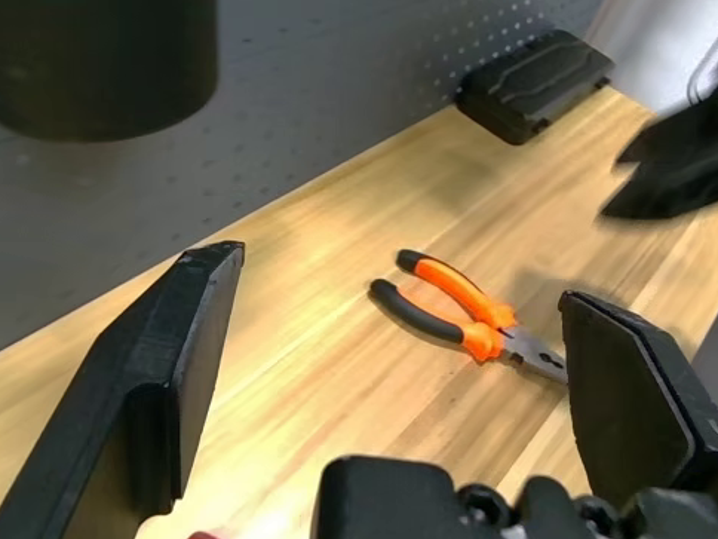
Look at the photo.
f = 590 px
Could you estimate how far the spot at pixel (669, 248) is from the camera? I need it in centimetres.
In camera coordinates, the spot at pixel (669, 248) has a depth of 45.5 centimetres.

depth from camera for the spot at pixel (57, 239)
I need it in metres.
The camera is separated from the spot at pixel (57, 239) by 0.284 metres.

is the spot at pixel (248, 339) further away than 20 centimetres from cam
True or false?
True

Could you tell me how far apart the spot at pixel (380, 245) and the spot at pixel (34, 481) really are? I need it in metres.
The distance from the spot at pixel (380, 245) to the spot at pixel (34, 481) is 0.365 metres.

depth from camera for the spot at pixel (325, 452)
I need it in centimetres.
The distance between the lens and the spot at pixel (325, 452) is 31.8 centimetres.

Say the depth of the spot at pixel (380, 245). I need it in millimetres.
The range from the camera to the spot at pixel (380, 245) is 427 millimetres.

